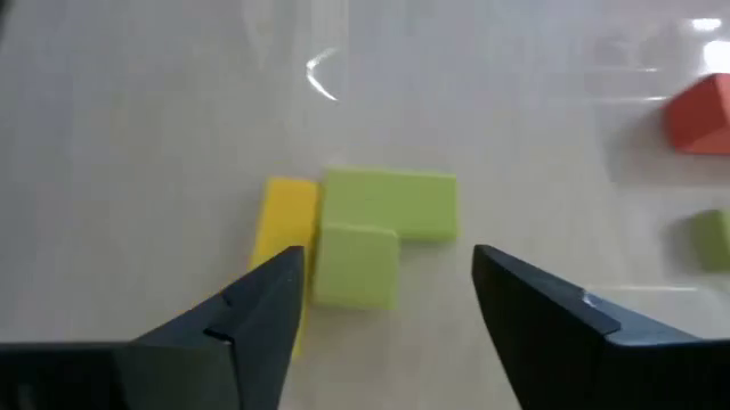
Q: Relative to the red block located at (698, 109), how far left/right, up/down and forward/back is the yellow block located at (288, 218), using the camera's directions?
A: Left by 0.189m, down by 0.050m and back by 0.030m
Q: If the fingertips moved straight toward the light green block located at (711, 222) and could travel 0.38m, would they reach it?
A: Yes
